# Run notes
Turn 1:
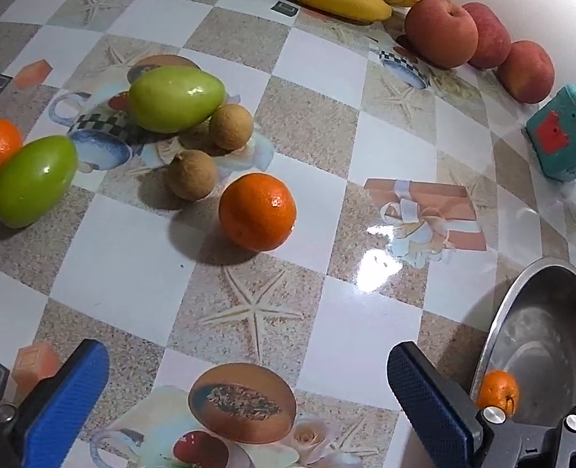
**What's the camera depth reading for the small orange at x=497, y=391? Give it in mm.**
The camera is 162mm from the small orange at x=497, y=391.

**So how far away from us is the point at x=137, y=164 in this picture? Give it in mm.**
It's 175mm away.

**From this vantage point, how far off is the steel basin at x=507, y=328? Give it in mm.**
Roughly 208mm from the viewpoint.

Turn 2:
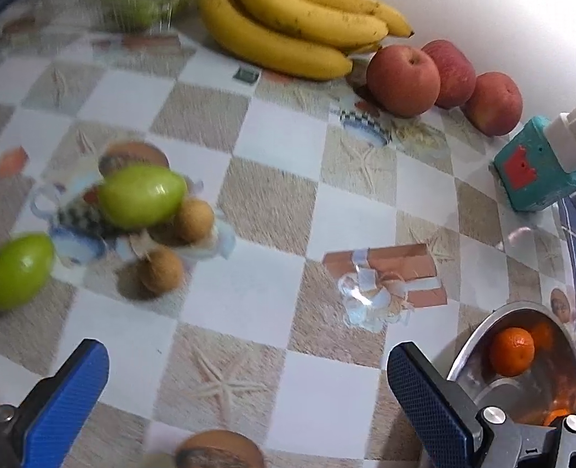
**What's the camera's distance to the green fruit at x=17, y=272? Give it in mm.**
Roughly 140mm from the viewpoint.

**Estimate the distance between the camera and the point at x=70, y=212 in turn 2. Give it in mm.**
194mm from the camera.

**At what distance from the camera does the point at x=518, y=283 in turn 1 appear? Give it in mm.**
Roughly 182mm from the viewpoint.

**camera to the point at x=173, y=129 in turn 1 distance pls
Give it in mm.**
That's 172mm.

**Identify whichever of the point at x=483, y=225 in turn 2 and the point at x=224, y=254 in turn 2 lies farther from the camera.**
The point at x=483, y=225 in turn 2, I'd say.

